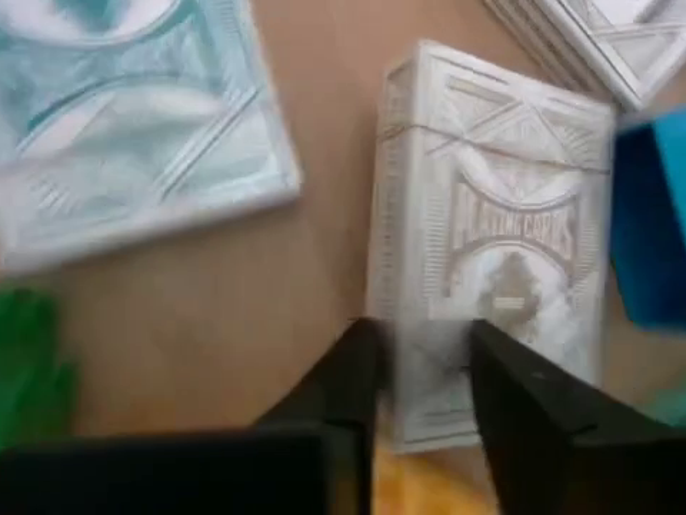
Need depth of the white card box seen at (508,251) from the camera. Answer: 111 millimeters
